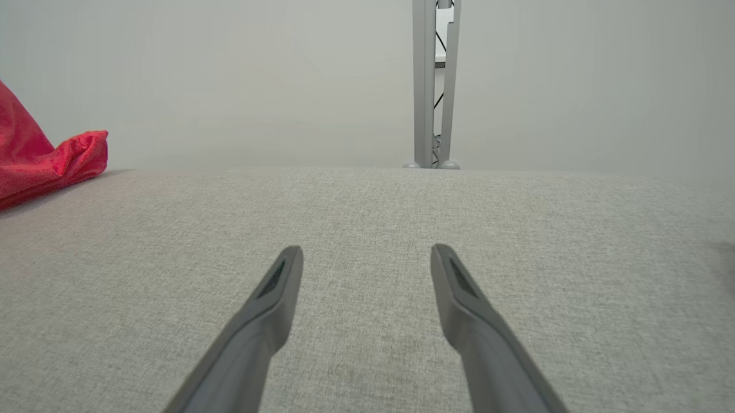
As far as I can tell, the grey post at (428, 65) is 0.517 m from the camera.
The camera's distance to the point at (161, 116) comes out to 0.664 m.
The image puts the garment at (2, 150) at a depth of 0.312 m.
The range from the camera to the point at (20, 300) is 0.188 m.
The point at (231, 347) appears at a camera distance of 0.066 m.
